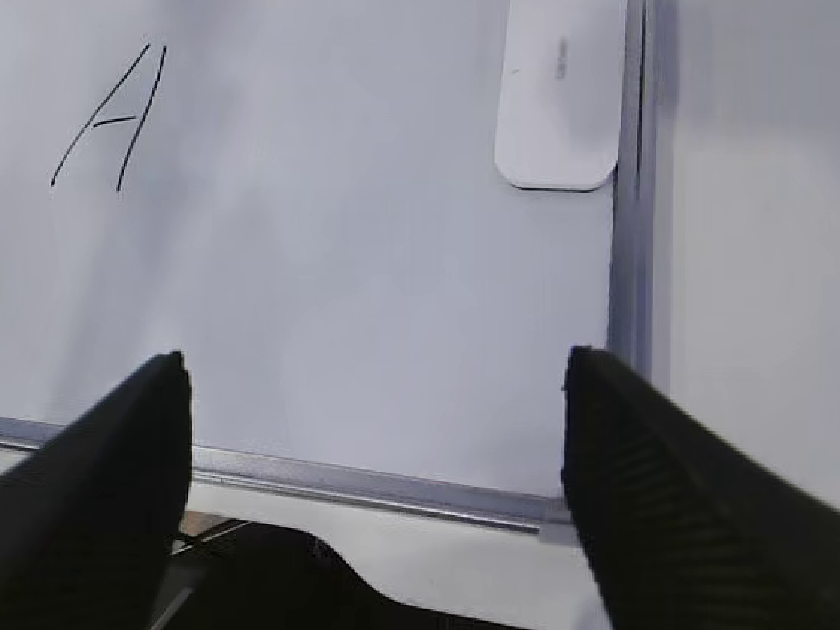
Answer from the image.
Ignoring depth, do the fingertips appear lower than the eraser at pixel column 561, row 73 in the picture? Yes.
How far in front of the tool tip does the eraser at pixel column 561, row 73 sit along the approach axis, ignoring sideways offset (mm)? I'd say 280 mm.
